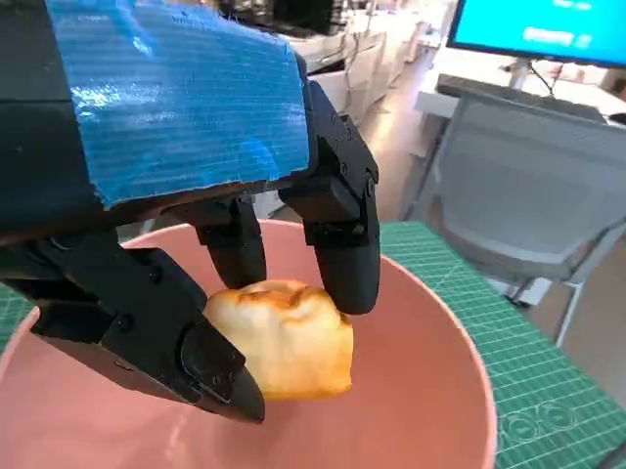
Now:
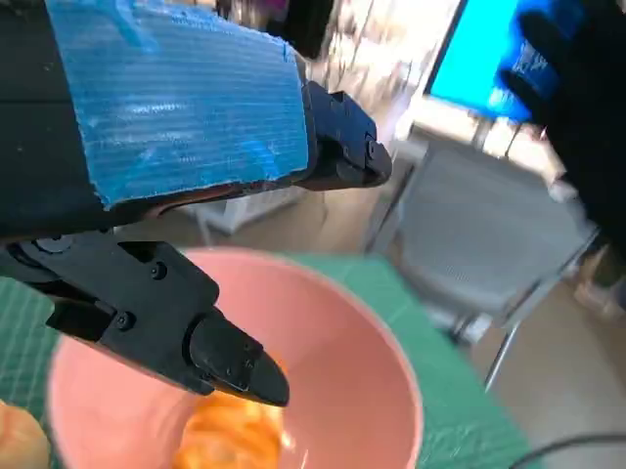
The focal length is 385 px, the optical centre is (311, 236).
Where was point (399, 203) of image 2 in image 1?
[435, 163]
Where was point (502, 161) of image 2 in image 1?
[547, 103]
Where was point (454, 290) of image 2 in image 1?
[505, 252]
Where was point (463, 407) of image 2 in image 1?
[537, 378]
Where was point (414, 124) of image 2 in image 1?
[441, 76]
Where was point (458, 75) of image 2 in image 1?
[485, 14]
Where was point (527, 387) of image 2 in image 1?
[599, 349]
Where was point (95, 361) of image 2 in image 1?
[71, 361]
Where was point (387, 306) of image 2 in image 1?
[432, 270]
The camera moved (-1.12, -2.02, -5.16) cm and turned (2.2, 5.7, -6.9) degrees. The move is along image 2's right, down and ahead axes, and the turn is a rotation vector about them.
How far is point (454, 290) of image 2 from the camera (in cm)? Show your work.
Match in image 1: (505, 252)
Lens distortion: small
Without the rotation = (505, 252) rotated by (-2.2, -5.7, 6.9) degrees = (456, 286)
Parallax in y = 286 - 290 = -4 px, too small to triangulate
Depth ≈ 110.6 cm
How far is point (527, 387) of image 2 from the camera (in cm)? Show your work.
Match in image 1: (599, 349)
Lens distortion: small
Without the rotation = (599, 349) rotated by (-2.2, -5.7, 6.9) degrees = (531, 387)
Parallax in x = 531 - 527 = 4 px, too small to triangulate
Depth ≈ 146.0 cm
